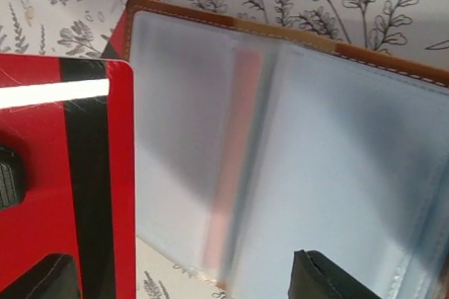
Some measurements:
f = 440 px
In the frame, are the gripper jaws left or right of the wallet at 334,149?
A: left B: right

A

Is the glossy red card at 48,105 left of the claw?
A: Yes B: No

A

